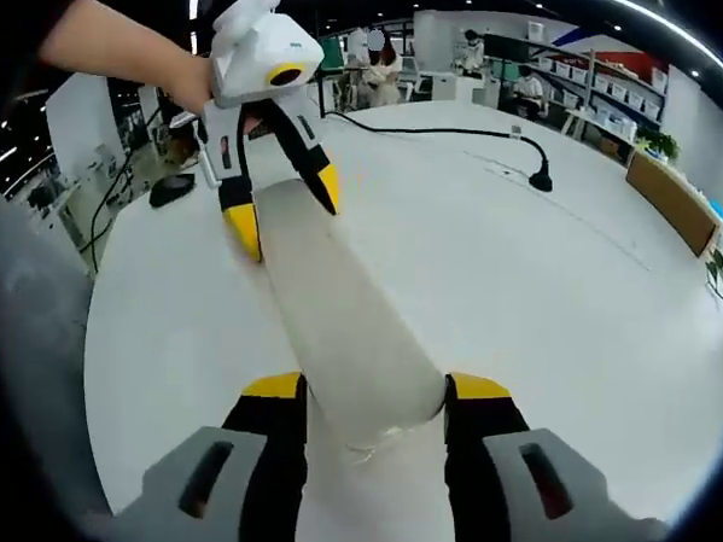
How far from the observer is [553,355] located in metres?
0.133

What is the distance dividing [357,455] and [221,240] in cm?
23.6

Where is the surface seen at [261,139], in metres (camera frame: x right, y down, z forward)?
(-0.235, -0.301, 0.502)

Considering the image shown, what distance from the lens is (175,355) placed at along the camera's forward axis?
152 mm

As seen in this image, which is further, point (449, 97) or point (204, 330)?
point (449, 97)

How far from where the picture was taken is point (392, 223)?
240 mm

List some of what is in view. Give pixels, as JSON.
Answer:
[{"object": "cable plug", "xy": [538, 181]}]

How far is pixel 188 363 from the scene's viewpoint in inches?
5.82

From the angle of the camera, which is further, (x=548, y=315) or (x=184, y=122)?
(x=184, y=122)

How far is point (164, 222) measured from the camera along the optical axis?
0.291 metres

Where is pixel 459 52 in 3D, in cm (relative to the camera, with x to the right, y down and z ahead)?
(182.2, -415.1, 325.0)

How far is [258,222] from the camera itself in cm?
20.0

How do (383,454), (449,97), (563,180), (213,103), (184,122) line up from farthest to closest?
(449,97) → (184,122) → (563,180) → (213,103) → (383,454)

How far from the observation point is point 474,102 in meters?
3.173

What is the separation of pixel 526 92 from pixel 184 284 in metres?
4.987

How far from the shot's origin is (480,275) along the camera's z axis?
0.189 metres

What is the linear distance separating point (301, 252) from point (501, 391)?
0.463ft

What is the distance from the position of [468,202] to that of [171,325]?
1.058ft
